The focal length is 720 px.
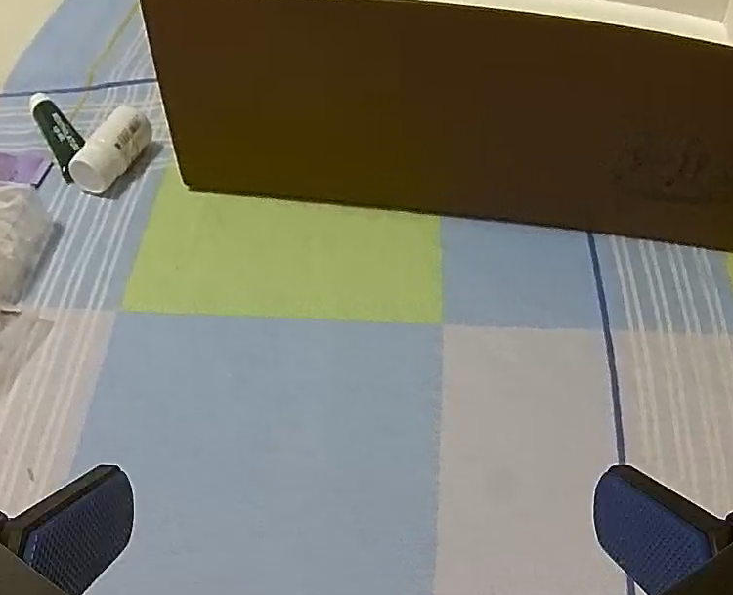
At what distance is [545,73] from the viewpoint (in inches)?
11.07

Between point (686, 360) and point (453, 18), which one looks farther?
point (686, 360)

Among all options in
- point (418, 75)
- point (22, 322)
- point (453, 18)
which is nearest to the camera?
point (453, 18)

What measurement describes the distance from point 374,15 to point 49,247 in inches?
7.87

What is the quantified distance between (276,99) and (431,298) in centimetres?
11.2

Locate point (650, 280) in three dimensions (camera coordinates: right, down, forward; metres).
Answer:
(0.136, -0.008, 0.333)

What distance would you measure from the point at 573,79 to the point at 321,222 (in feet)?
0.46

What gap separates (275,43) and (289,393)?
14.5 cm

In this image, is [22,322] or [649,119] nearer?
[649,119]

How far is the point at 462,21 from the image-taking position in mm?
268

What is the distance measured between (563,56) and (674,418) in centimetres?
15.6

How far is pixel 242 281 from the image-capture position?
0.33 m

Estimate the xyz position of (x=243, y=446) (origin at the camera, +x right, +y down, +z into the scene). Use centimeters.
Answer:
(-4.8, 5.9, 28.2)

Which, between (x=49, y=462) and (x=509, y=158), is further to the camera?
(x=509, y=158)

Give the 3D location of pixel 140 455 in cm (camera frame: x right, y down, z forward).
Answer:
(-9.0, 6.3, 27.9)

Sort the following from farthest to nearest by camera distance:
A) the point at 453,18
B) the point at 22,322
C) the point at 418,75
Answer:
the point at 22,322
the point at 418,75
the point at 453,18

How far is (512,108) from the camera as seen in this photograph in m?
0.30

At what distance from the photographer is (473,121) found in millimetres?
308

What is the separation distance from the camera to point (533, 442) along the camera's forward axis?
0.28m

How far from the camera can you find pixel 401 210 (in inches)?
14.19

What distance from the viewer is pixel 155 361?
0.31 m

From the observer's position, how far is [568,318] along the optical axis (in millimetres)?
320

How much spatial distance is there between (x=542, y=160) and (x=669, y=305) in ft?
0.30
